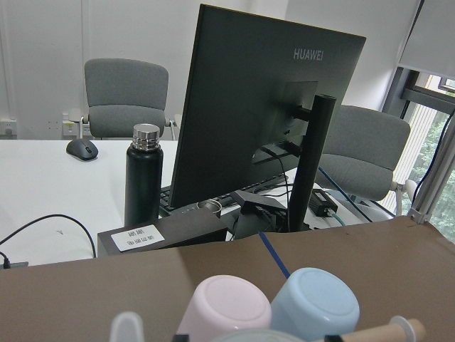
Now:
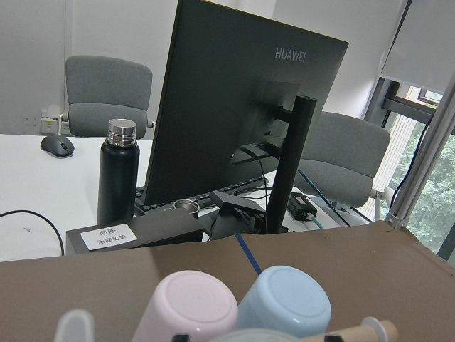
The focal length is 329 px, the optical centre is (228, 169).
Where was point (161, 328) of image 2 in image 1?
[202, 328]
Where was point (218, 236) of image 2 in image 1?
[241, 234]
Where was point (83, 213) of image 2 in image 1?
[111, 214]
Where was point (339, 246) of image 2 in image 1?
[362, 243]
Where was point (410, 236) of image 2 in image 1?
[433, 231]
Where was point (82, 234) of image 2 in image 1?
[113, 236]
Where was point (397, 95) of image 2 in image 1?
[416, 84]
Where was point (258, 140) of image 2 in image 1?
[278, 140]
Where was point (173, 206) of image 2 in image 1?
[196, 206]
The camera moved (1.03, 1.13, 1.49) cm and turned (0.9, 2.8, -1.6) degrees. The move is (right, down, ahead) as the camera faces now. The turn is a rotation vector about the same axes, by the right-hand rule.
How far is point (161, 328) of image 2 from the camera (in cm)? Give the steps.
Same point in image 1: (202, 328)
Lens distortion: small
Corrected for the turn = (202, 328) rotated by (-0.9, -2.8, 1.6) degrees = (181, 334)
Parallax in x = 181 - 161 = 20 px
Pixels from centre = 181 - 228 = -47 px
Depth = (focal length * move right - pixels from centre * move ahead) / parallax = (329 * 1.03 - (-47) * 1.49) / 20 = (338.87 - (-70.03)) / 20 = 408.9 / 20 = 20.4 cm
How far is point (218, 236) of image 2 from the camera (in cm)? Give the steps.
Same point in image 1: (241, 234)
Lens distortion: small
Corrected for the turn = (241, 234) rotated by (-0.9, -2.8, 1.6) degrees = (223, 239)
Parallax in x = 223 - 218 = 5 px, too small to triangulate
Depth by eye ≈ 66.2 cm
